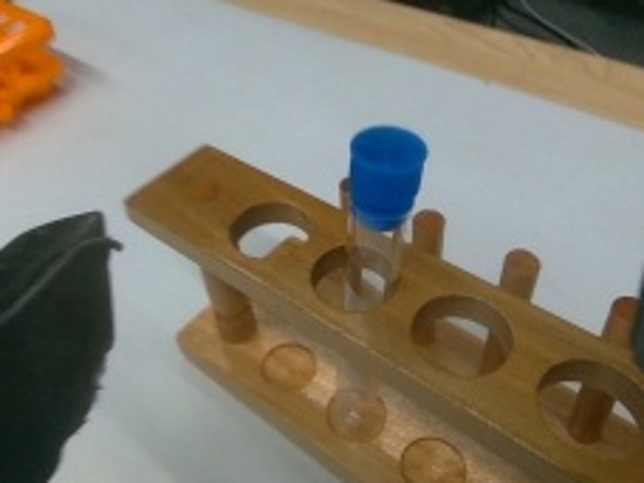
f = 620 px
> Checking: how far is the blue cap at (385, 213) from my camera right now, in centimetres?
13.2
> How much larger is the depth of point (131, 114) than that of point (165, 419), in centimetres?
14.4
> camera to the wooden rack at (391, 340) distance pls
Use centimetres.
14.2
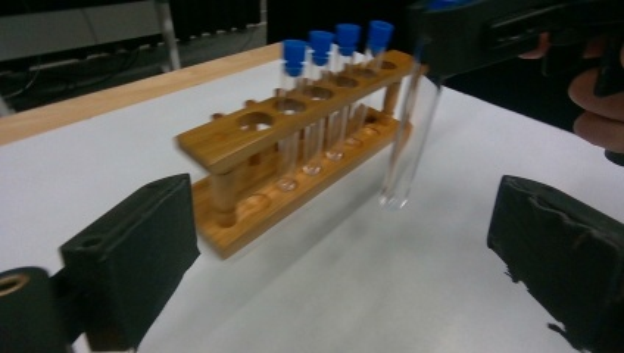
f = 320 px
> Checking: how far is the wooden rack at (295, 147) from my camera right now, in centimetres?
23.6
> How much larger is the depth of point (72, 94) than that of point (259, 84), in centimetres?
114.4
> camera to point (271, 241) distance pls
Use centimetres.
23.6
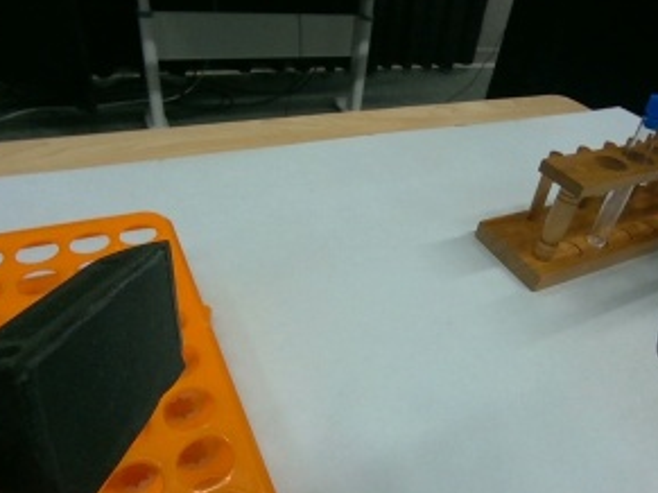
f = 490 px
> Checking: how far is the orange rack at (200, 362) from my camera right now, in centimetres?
20.3
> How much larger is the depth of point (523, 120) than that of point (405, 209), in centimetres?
17.8
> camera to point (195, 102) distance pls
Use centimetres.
199.6
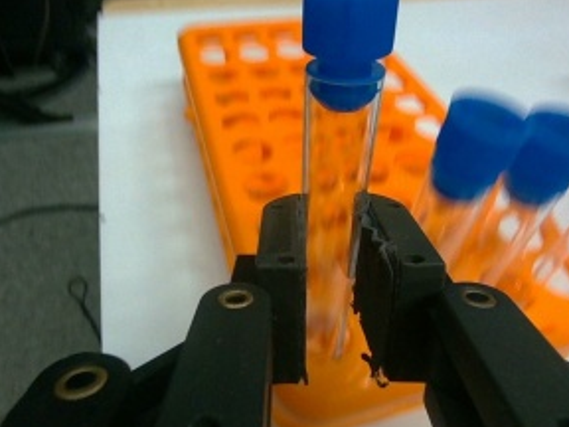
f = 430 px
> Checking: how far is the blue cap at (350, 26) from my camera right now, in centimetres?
6.2
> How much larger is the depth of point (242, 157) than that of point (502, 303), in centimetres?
11.6
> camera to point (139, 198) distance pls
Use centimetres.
23.3
